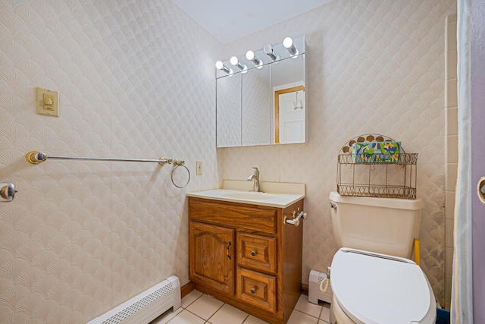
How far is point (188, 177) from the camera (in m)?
1.552
